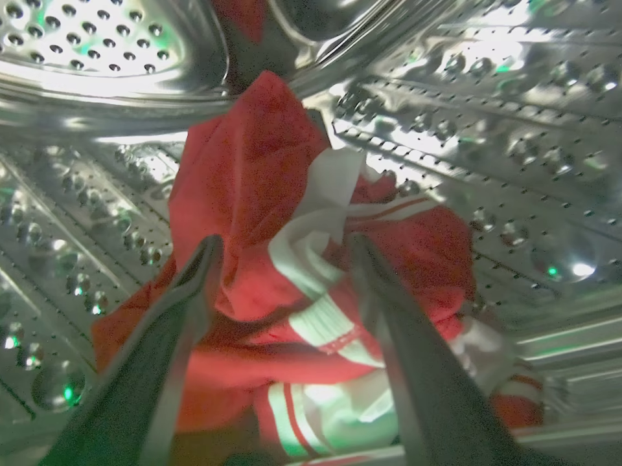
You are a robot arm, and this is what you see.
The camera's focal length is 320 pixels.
Question: So which is further, the spot at (313, 41) or the spot at (203, 391)?
Answer: The spot at (313, 41).

Question: dist the spot at (203, 391) to the spot at (208, 110)?
Answer: About 242 millimetres.

Question: What's the range from the camera to the spot at (208, 110)?
Answer: About 283 millimetres.

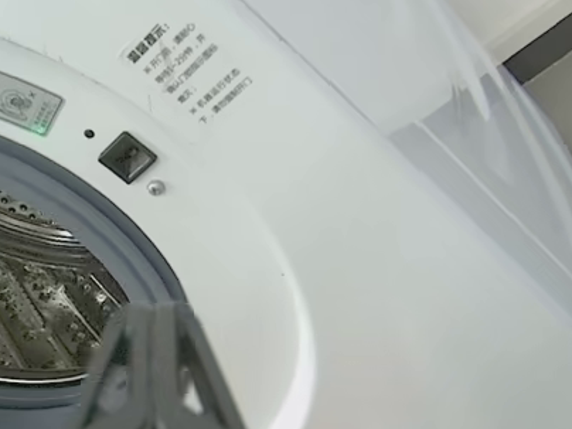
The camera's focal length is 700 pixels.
Question: So which is further, the spot at (300, 416) or the spot at (541, 65)?
Answer: The spot at (541, 65).

Question: dist the spot at (541, 65) to the spot at (371, 227)?
Answer: About 709 millimetres.

Question: What's the range from the camera to the spot at (125, 164)?
Answer: About 345 millimetres.

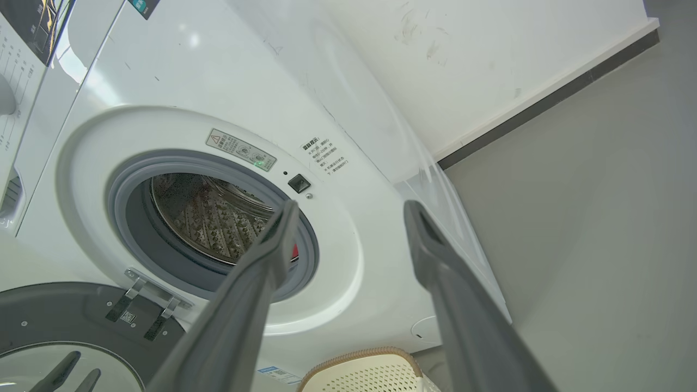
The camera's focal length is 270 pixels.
Question: So which is further, the spot at (581, 293) or the spot at (480, 223)?
Answer: The spot at (480, 223).

Question: dist the spot at (127, 30) to the spot at (457, 343)?
Answer: About 344 millimetres.

Question: What's the range from the camera to the spot at (457, 343)?
Answer: About 63 millimetres.

